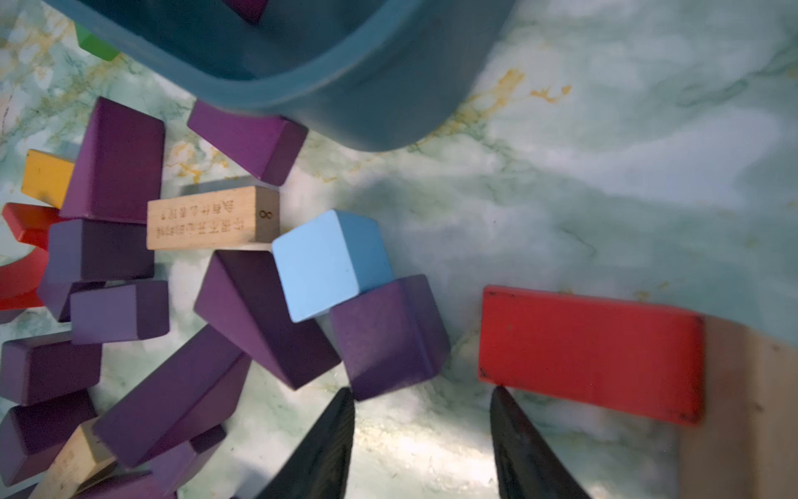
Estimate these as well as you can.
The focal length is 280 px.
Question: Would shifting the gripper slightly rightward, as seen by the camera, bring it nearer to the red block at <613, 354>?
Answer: yes

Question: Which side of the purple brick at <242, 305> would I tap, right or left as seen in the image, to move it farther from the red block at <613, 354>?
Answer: right

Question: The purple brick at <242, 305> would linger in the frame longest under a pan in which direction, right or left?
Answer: left

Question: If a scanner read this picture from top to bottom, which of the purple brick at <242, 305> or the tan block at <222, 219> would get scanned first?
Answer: the tan block

